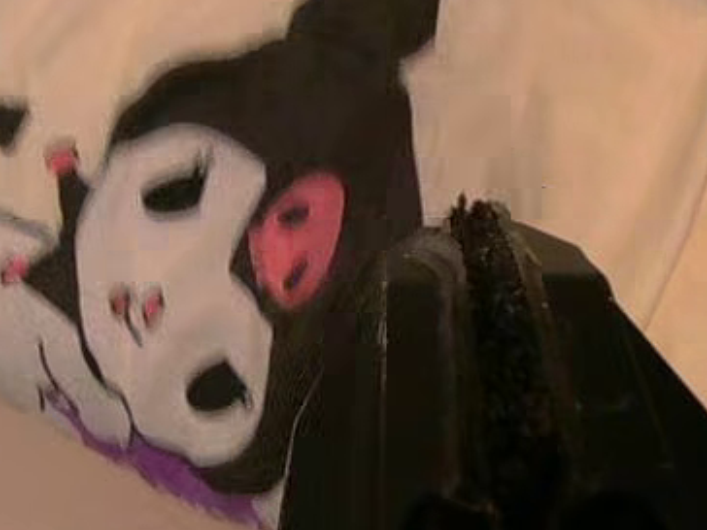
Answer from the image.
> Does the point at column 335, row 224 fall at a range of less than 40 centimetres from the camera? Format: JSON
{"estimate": true}
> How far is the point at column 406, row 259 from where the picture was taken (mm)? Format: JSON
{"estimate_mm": 82}
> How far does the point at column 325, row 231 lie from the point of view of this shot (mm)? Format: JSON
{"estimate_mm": 200}
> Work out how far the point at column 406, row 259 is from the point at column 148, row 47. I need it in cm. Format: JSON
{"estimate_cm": 18.5}
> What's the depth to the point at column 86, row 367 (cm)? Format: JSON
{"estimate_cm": 22.7}
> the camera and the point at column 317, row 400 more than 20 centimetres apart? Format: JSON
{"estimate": false}
